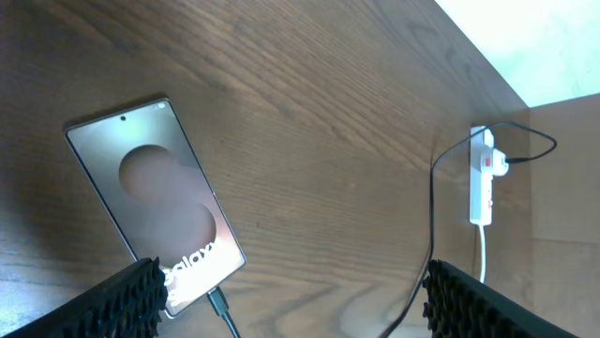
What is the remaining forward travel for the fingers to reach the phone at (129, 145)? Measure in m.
about 0.142 m

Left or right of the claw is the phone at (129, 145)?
left

